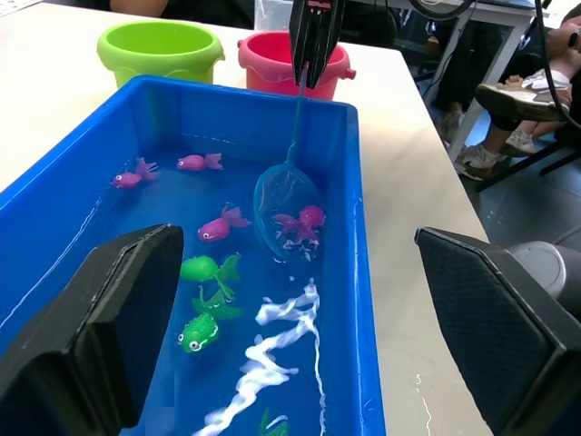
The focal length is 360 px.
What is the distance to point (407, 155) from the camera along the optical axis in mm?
416

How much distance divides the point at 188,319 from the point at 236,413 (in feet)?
0.193

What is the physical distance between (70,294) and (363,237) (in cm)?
15.0

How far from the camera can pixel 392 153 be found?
41.6 cm

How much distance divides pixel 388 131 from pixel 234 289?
1.063 ft

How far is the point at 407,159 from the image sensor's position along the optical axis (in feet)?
1.342

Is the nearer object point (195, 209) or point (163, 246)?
point (163, 246)

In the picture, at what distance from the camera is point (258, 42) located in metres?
0.387

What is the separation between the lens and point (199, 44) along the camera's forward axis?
0.383m

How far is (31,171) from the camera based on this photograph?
199 millimetres

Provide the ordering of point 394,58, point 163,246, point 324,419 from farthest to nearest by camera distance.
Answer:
point 394,58 > point 324,419 > point 163,246

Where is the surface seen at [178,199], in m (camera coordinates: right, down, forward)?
(-0.089, -0.015, 0.292)

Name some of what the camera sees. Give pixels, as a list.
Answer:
- small blue net [286,205]

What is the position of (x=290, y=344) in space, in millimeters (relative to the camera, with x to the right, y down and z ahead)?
(2, 72, 202)

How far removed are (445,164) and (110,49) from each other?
36.3cm

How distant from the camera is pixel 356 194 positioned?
20.8cm

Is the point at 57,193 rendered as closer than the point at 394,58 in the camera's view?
Yes

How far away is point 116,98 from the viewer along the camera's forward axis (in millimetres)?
272
